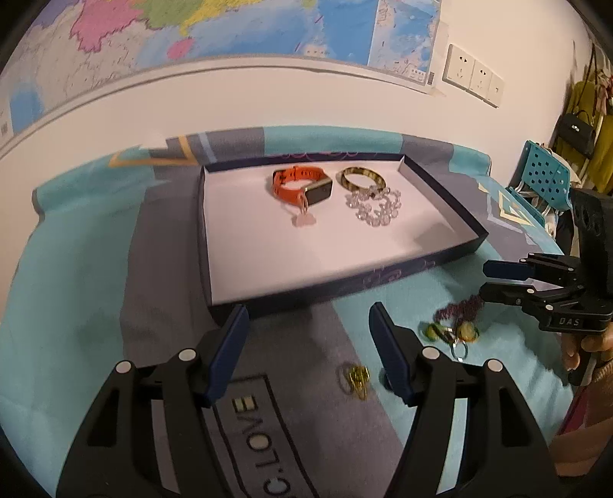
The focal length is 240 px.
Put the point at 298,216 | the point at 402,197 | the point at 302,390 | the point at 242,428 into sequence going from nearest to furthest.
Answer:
the point at 242,428 → the point at 302,390 → the point at 298,216 → the point at 402,197

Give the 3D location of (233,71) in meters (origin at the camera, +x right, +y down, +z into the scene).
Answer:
(-0.099, -0.234, 0.238)

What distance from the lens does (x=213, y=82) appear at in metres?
0.239

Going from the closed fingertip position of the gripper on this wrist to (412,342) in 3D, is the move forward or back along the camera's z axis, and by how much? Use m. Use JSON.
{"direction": "back", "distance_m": 0.050}

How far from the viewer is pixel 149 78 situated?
0.642 feet

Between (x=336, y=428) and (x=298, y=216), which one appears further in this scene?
(x=298, y=216)

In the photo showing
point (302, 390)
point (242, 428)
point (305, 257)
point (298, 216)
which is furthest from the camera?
point (298, 216)

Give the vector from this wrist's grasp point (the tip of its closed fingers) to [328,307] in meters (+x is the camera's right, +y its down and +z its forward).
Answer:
(0.016, 0.010, 0.042)

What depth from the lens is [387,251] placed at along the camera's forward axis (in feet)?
0.720

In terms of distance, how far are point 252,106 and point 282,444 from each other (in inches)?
14.52

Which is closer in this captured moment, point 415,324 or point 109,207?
point 415,324

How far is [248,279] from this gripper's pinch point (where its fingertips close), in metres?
0.066

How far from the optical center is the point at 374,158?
0.317m

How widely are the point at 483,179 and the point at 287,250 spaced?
1.673 ft

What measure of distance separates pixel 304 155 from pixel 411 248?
0.169 meters

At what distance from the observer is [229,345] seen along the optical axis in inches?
3.34

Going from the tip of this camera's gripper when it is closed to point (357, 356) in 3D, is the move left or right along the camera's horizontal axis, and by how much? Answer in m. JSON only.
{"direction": "right", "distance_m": 0.034}

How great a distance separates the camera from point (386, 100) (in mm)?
333

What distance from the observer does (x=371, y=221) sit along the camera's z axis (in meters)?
0.243

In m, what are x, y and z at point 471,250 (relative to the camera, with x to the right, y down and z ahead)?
(0.190, 0.004, 0.227)

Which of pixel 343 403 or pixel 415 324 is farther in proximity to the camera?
pixel 415 324

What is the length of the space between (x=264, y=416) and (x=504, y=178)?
97.1 cm

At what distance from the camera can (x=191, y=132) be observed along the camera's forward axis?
0.909 feet

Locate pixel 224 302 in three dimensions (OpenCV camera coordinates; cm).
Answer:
(-4.9, 3.3, 12.9)

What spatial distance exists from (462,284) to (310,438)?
0.198 metres

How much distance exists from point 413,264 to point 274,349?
12.8 centimetres

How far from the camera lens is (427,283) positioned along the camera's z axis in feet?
0.652
